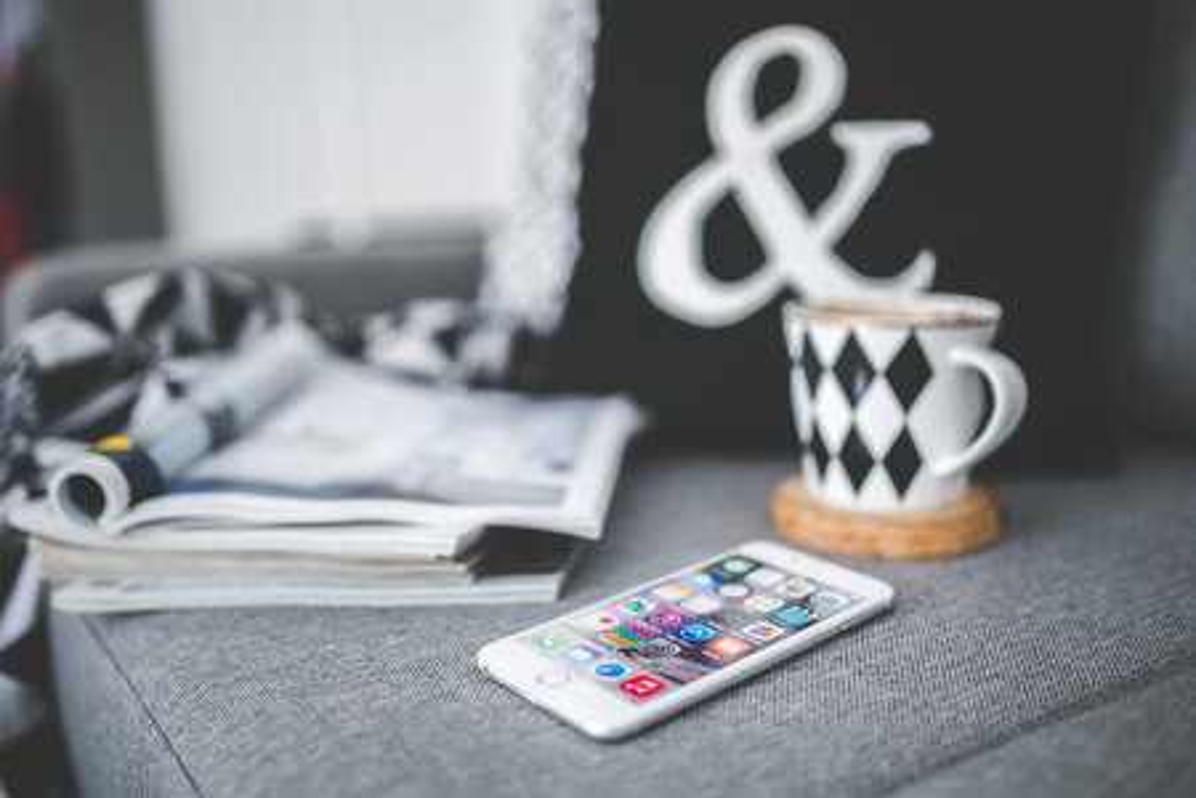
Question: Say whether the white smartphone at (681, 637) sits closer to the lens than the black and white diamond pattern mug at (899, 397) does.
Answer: Yes

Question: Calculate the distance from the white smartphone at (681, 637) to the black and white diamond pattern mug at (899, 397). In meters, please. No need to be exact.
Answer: It's about 0.14 m.

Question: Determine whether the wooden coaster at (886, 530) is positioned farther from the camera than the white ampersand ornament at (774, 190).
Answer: No

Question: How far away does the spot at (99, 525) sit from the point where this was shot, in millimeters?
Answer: I'd estimate 516 mm.

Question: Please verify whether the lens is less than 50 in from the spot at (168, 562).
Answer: Yes

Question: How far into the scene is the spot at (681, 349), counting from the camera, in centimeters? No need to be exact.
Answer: Roughly 66 cm.

